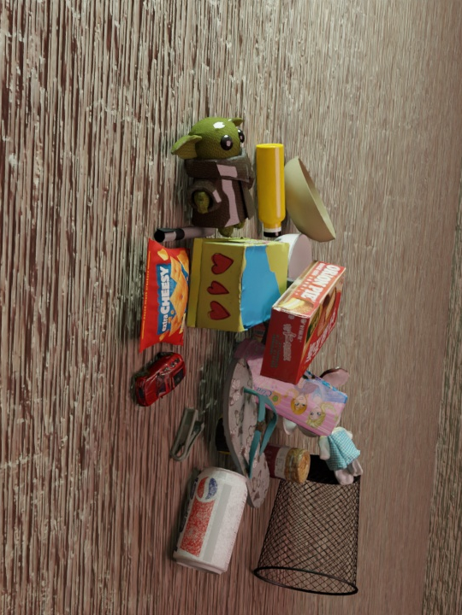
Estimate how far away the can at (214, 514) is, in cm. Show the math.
Edge pixels: (226, 469), (198, 569)
Real span ≈ 14.7 cm
Span in the image = sqrt((226 - 198)^2 + (569 - 469)^2) = 104 px
Focal length ≈ 790 px
Depth = focal length * real span / span in the image = 790 * 14.7 / 104 = 111.7 cm
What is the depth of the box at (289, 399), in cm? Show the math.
Edge pixels: (234, 356), (340, 418)
Real span ≈ 19.5 cm
Span in the image = sqrt((340 - 234)^2 + (418 - 356)^2) = 123 px
Depth = focal length * real span / span in the image = 790 * 19.5 / 123 = 125.2 cm
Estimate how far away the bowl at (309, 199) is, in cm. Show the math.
Edge pixels: (288, 160), (325, 242)
Real span ≈ 15.1 cm
Span in the image = sqrt((325 - 288)^2 + (242 - 160)^2) = 90 px
Depth = focal length * real span / span in the image = 790 * 15.1 / 90 = 132.5 cm
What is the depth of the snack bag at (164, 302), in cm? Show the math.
Edge pixels: (152, 239), (143, 350)
Real span ≈ 13.6 cm
Span in the image = sqrt((152 - 143)^2 + (350 - 239)^2) = 111 px
Depth = focal length * real span / span in the image = 790 * 13.6 / 111 = 96.8 cm
